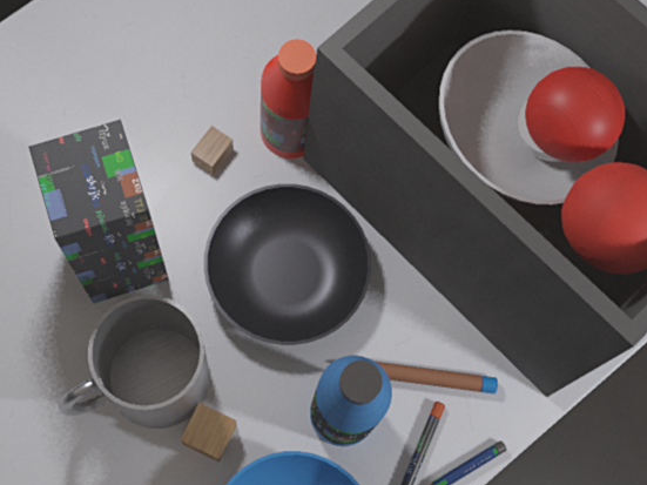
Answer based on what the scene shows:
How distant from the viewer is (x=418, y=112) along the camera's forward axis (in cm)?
99.7

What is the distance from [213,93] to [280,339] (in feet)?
0.817

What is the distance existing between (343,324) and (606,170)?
0.255 metres

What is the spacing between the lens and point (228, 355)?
92.2 centimetres

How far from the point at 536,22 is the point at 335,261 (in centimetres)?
26.4

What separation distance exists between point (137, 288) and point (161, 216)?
0.071 m

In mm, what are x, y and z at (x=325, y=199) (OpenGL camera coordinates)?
(2, 38, -937)

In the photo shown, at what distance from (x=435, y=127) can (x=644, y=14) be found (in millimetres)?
247

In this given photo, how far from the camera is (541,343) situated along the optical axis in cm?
84.6

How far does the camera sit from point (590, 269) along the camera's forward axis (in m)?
0.963

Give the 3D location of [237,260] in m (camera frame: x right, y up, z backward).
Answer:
(-0.076, -0.016, -0.941)

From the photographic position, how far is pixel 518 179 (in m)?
0.865

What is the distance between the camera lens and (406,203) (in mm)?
855

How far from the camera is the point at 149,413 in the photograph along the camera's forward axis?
2.673 ft

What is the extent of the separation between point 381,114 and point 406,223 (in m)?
0.146

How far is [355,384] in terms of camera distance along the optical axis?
0.758 meters

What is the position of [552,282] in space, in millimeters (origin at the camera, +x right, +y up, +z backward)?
(157, -27, -747)

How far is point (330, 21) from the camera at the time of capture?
3.354 feet
